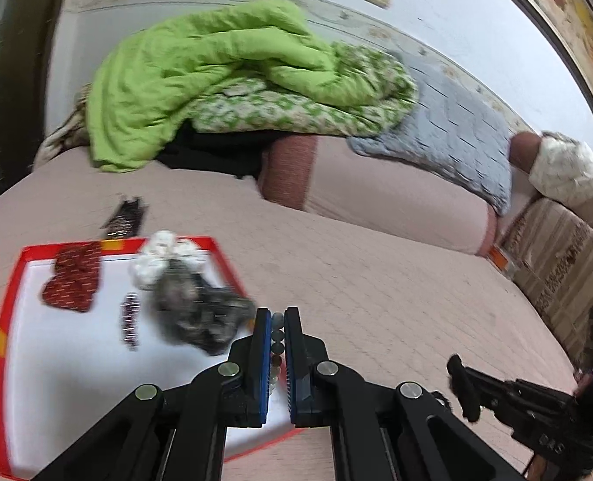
From the lens, the point at (335,86) is about 54.4 centimeters away.
The point at (335,86) lies at a distance from the point at (332,388) of about 62.5 centimeters.
The z-distance from the camera to the point at (162,113) is 46.8 centimeters.
The nearer to the camera, of the point at (119,318) and the point at (91,335), is the point at (91,335).
Between the point at (332,388) and the point at (60,286), the one that comes first in depth is the point at (332,388).
